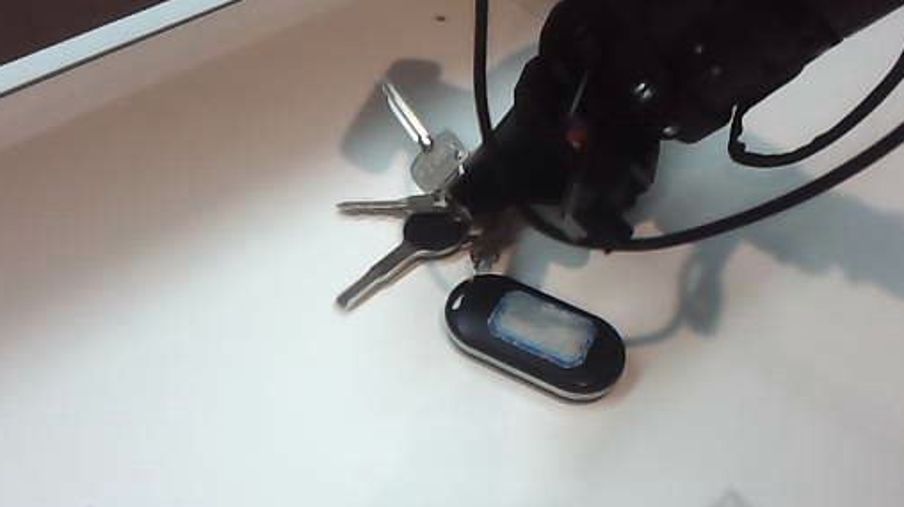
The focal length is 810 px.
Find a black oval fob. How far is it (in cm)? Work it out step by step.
Location: (518, 329)
Edge pixels: (449, 297), (619, 375)
Apparent span = sqrt((619 - 449)^2 + (375 - 297)^2) = 187 px
Physical span: about 6.8 cm
Distance = focal length * physical span / apparent span = 810 * 6.8 / 187 = 29.5 cm
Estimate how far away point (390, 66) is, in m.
0.407
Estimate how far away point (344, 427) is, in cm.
27.8
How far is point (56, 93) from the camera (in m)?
0.376
